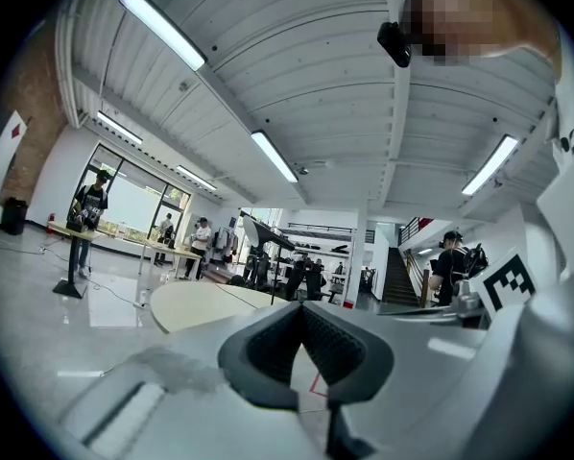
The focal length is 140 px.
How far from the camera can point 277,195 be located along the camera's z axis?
3.366 meters

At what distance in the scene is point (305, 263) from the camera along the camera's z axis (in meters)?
2.145

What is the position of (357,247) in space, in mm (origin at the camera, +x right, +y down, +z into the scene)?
(1317, 329, 2526)

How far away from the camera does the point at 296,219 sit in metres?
5.146

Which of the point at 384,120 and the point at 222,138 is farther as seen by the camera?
the point at 222,138

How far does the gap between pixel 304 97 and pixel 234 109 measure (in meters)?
0.733

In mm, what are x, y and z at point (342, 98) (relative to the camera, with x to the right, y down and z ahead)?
(501, -1224, 1004)

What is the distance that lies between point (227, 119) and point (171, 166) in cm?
244.5

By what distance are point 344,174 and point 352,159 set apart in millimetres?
381

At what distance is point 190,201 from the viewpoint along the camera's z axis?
11.736 ft

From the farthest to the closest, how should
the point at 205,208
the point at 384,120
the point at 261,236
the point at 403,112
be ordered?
the point at 205,208 > the point at 384,120 > the point at 403,112 > the point at 261,236

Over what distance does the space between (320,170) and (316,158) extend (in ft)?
0.869

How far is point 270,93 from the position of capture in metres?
1.108

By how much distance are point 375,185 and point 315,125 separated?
146.1 centimetres

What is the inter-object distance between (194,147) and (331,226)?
4.259m

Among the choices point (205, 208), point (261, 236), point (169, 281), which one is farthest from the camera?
point (205, 208)

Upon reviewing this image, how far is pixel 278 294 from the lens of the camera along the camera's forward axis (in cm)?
206.0

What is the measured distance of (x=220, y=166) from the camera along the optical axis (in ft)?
8.581

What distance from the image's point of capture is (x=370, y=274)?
440.3 centimetres

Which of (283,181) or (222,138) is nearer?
(222,138)

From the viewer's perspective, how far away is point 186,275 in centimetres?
265.2

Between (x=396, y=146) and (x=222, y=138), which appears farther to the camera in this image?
(x=222, y=138)

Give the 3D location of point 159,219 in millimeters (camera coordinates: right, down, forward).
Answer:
(-3402, -265, 3177)
